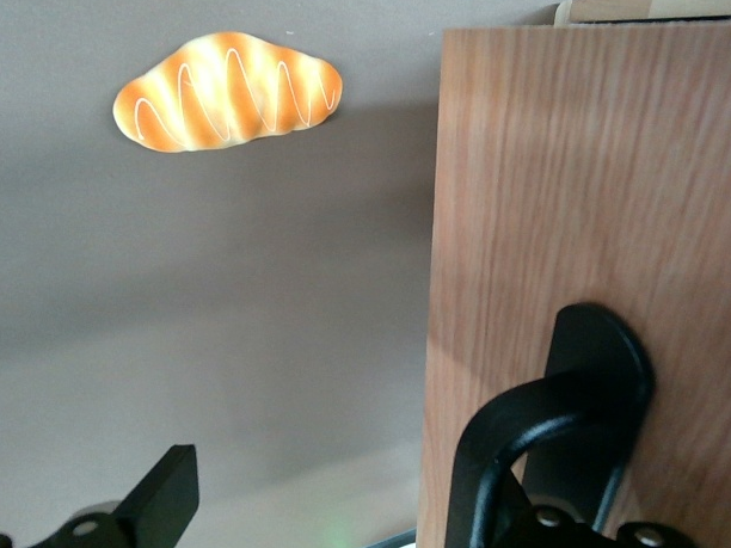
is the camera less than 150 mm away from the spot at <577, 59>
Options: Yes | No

Yes

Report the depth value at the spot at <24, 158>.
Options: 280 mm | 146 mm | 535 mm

280 mm

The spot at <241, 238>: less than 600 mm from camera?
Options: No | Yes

Yes

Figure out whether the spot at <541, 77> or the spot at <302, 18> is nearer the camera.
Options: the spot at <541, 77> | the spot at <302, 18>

the spot at <541, 77>

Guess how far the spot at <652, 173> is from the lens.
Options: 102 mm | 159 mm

102 mm

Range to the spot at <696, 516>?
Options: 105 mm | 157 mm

105 mm

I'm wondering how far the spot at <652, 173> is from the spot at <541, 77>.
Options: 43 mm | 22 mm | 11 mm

43 mm

